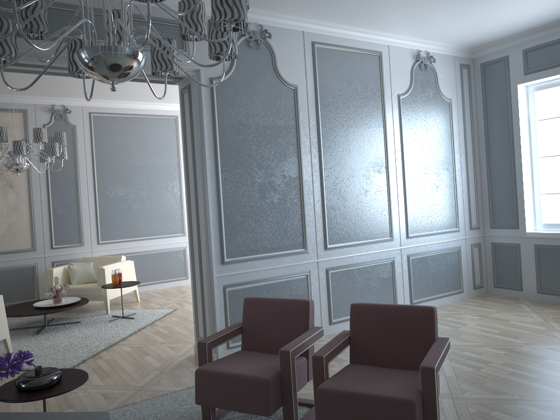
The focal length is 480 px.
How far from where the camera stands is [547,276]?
16.1ft

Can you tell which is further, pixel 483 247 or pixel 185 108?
pixel 483 247

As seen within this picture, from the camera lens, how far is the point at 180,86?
388 cm

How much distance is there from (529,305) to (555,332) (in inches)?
36.3

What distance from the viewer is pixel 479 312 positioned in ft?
15.4

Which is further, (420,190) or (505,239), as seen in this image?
(505,239)

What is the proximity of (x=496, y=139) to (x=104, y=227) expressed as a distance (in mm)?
5147

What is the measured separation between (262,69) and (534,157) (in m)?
3.12

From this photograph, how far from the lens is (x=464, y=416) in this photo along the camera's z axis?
102 inches

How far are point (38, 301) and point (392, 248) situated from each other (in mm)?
3951

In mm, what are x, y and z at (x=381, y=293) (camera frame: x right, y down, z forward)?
(972, 876, 4623)

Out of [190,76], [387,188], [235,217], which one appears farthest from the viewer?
[387,188]

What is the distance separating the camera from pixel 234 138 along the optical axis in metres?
3.82

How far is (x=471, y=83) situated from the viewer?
5.45 m

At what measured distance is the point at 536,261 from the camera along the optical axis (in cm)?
499

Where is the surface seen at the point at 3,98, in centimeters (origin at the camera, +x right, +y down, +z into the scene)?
(-350, -131, 614)

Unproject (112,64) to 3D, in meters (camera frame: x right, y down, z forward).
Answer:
(-0.55, -0.45, 1.59)

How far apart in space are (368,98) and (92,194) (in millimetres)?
4118

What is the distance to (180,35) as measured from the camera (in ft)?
6.73

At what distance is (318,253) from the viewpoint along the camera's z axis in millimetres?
4233

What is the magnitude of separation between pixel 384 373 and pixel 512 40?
4.16 meters

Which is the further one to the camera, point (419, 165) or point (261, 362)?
point (419, 165)

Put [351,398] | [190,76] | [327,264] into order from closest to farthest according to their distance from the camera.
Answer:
[190,76] → [351,398] → [327,264]
